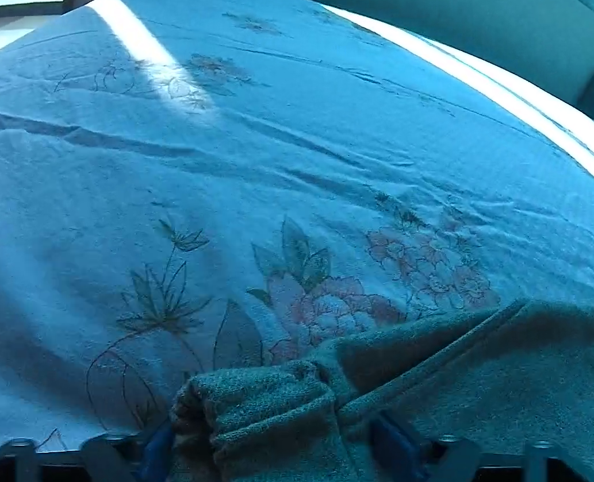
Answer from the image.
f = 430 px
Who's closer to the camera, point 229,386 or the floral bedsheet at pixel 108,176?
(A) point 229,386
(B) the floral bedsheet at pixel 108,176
(A) point 229,386
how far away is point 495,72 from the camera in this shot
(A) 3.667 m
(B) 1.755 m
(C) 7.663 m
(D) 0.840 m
(D) 0.840 m
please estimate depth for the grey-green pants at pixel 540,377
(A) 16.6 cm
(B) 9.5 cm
(A) 16.6 cm
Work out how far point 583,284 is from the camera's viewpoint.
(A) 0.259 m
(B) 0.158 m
(A) 0.259 m
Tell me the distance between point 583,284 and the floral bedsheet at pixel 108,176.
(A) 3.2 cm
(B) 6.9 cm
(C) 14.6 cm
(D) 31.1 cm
(D) 31.1 cm
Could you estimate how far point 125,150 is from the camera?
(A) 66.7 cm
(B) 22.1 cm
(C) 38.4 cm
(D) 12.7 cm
(B) 22.1 cm
